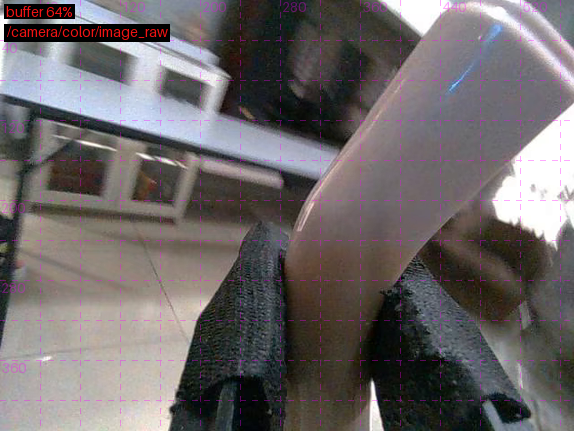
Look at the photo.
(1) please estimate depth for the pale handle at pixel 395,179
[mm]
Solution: About 62mm.
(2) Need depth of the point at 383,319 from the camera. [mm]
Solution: About 67mm.
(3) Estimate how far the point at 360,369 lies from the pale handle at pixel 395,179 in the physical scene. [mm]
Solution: About 40mm.
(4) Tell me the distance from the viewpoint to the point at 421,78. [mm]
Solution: About 61mm.
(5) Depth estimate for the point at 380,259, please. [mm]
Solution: About 64mm.
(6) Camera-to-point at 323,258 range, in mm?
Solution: About 66mm.
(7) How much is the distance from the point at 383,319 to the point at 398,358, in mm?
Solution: About 8mm.
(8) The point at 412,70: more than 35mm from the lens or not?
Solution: Yep.
